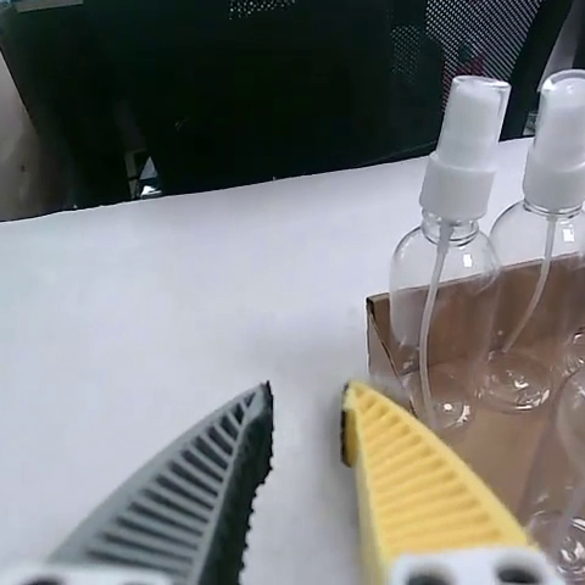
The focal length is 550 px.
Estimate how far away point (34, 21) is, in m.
1.40
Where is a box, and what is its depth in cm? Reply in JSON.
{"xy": [500, 441], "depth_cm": 24.5}
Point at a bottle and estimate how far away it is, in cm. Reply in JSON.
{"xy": [446, 250], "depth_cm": 19.8}
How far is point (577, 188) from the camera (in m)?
0.19
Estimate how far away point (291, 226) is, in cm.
40.5
